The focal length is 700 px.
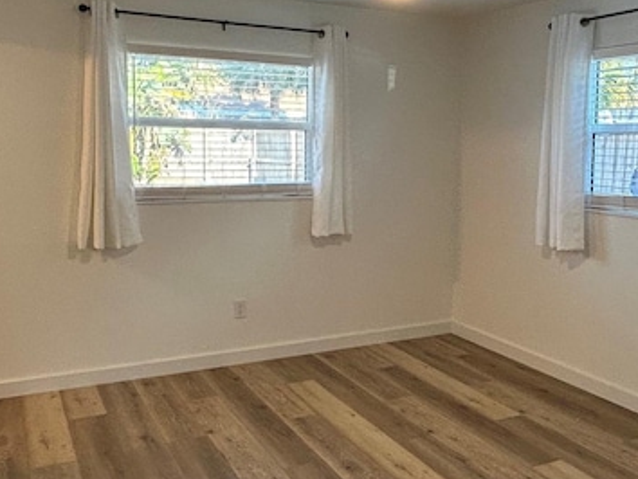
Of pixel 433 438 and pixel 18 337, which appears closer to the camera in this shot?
pixel 433 438

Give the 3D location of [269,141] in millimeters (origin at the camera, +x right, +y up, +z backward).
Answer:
(-308, 629, -4491)

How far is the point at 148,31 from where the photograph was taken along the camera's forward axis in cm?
409

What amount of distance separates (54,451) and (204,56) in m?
2.29

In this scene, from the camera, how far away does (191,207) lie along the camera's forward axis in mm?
4348

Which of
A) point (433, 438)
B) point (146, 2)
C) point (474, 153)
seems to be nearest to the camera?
point (433, 438)

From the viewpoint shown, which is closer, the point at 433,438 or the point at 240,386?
the point at 433,438

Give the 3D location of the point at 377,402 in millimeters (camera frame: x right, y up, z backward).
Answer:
(330, -895, -3879)

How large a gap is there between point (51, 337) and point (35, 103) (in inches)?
51.3

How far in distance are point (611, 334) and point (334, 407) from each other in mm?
1608

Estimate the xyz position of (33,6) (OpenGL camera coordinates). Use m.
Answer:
(-1.51, 1.25, -3.86)

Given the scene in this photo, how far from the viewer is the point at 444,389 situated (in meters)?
4.05

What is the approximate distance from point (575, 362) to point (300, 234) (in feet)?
6.28

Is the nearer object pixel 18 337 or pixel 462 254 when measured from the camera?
pixel 18 337

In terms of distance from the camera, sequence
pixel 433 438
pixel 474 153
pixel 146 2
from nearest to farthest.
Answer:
pixel 433 438 < pixel 146 2 < pixel 474 153

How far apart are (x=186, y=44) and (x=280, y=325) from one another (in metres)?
1.87

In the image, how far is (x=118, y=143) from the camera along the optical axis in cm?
397

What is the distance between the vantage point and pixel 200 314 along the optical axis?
446 centimetres

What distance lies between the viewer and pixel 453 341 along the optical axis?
5.02m

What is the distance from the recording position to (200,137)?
14.2ft

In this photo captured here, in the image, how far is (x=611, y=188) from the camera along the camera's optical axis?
3768 mm

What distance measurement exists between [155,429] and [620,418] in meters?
2.38

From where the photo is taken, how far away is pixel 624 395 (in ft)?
12.3
